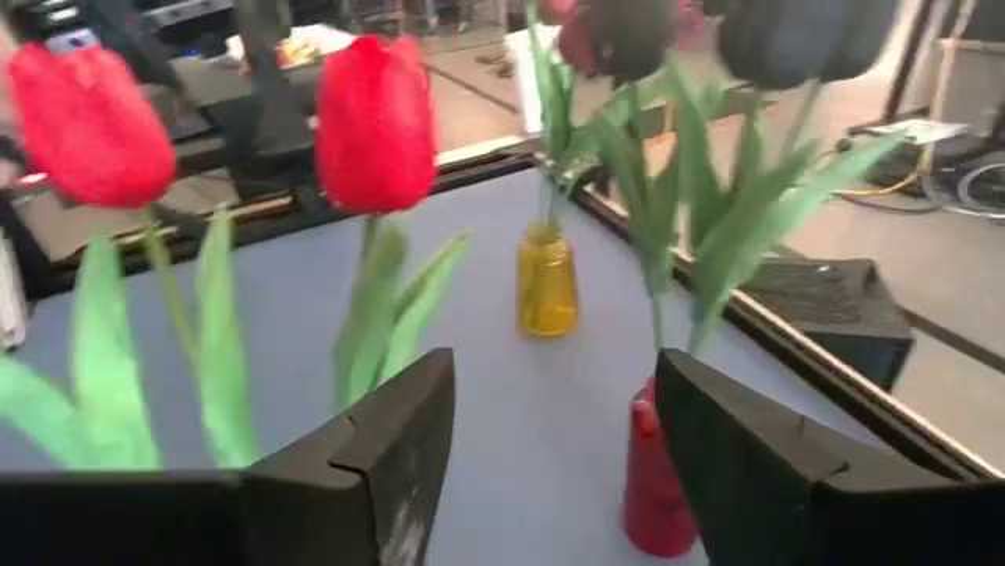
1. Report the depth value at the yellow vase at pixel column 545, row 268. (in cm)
It's about 49.6 centimetres away.
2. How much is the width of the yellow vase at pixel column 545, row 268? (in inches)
My estimate is 2.3 inches.
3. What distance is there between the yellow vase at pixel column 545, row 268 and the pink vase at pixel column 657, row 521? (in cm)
About 24.6 centimetres.
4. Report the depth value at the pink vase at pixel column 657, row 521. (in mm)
328 millimetres.
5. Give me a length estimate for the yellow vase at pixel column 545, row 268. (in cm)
About 11.2 centimetres, I think.
